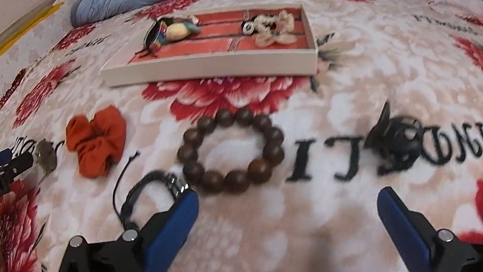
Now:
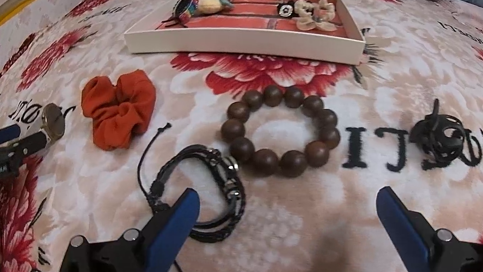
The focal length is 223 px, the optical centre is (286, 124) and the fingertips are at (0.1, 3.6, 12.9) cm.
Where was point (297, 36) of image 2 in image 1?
[251, 55]
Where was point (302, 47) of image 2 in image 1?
[257, 65]
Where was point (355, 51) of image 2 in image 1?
[310, 61]
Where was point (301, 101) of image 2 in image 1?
[251, 120]
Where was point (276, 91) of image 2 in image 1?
[227, 114]
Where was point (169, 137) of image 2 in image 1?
[138, 164]
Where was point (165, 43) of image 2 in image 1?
[136, 76]
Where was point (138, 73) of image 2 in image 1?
[109, 109]
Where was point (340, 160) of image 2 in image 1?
[284, 174]
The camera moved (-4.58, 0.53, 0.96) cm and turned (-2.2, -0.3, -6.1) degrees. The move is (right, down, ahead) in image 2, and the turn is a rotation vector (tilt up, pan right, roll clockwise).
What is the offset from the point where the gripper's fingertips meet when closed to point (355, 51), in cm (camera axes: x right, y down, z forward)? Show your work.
Match in image 1: (310, 61)
Lens distortion: too large to triangulate
Depth ≈ 24.7 cm
Right of the camera ≈ 8.3 cm
Down from the camera ≈ -8.7 cm
Offset = (right, down, depth) - fingertips = (8.3, -8.7, 24.7) - (0.1, 3.6, 12.9) = (8.2, -12.3, 11.8) cm
Between the fingers? no
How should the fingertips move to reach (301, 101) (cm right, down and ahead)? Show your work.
Match in image 1: (251, 120)
Lens distortion: small
Without the rotation = (251, 120) rotated by (2.2, 0.3, 6.1) degrees = (253, 108)
Parallax in x = 253 - 301 = -48 px
Pixels from centre = 253 - 286 = -33 px
Depth = (focal length · move right - pixels from centre · move ahead) / parallax = (223 · (-4.58) - (-33) · 0.96) / (-48) = (-1021.34 - (-31.68)) / (-48) = -989.66 / (-48) = 20.6 cm
Right of the camera = (x - centre x) · depth / focal length = (301 - 286) · 20.6 / 223 = 1.4 cm
Down from the camera = (y - centre y) · depth / focal length = (101 - 124) · 20.6 / 223 = -2.1 cm
Offset = (right, down, depth) - fingertips = (1.4, -2.1, 20.6) - (0.1, 3.6, 12.9) = (1.3, -5.7, 7.7) cm
Between the fingers? no
